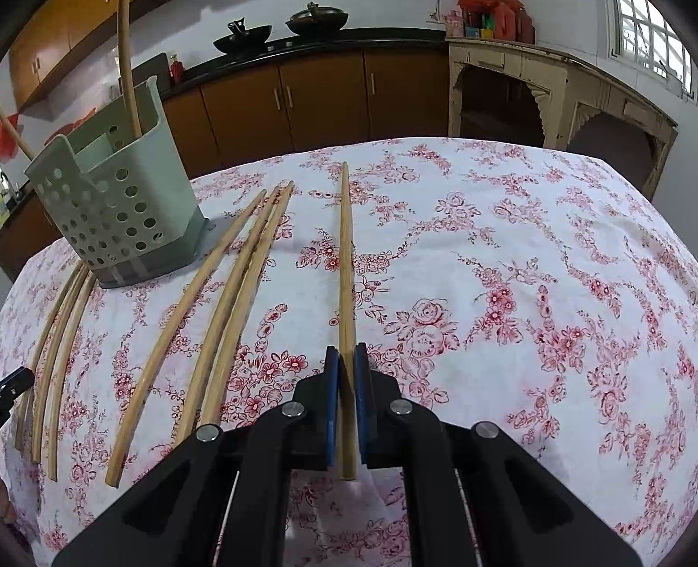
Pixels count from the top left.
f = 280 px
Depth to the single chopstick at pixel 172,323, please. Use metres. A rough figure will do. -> approx. 0.15 m
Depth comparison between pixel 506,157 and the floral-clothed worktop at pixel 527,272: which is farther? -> pixel 506,157
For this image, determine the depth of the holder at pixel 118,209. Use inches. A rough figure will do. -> approx. 5 in
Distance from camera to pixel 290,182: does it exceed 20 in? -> no
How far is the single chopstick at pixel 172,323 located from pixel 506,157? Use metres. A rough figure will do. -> approx. 0.38 m
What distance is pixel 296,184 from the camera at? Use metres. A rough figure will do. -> approx. 0.25 m
